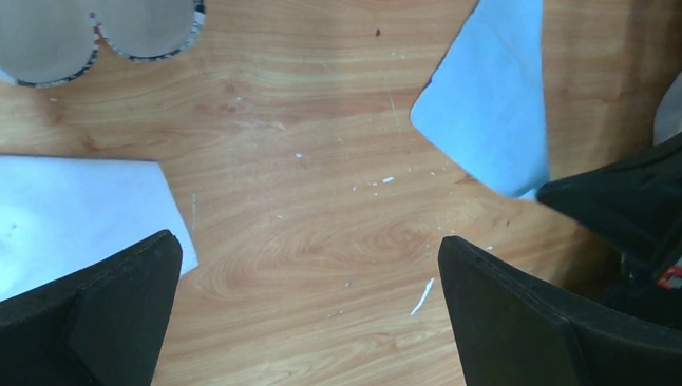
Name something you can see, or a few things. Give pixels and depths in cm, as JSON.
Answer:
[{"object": "tan-grey case", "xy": [65, 0], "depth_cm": 19.7}]

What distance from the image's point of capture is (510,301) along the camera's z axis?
0.324 ft

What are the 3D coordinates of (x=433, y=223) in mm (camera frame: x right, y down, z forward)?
(68, 22, 348)

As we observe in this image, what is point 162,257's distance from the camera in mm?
131

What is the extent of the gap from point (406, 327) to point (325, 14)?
0.24 meters

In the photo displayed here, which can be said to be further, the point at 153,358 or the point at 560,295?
the point at 153,358

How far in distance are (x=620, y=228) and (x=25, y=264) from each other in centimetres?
34.8

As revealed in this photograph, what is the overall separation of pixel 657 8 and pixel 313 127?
33.9 centimetres

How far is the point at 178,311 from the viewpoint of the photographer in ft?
0.88

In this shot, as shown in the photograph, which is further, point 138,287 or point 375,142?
point 375,142

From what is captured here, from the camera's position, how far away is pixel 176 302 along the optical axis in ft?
0.87

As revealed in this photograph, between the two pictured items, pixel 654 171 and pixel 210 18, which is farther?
pixel 654 171

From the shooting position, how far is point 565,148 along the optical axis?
1.307 ft

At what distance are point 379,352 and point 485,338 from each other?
0.26 meters

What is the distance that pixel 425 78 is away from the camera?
1.015 ft

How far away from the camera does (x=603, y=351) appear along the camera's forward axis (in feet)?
0.23

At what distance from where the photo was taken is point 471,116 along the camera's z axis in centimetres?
33.5

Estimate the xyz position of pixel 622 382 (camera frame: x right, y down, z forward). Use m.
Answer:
(0.038, 0.026, 0.065)
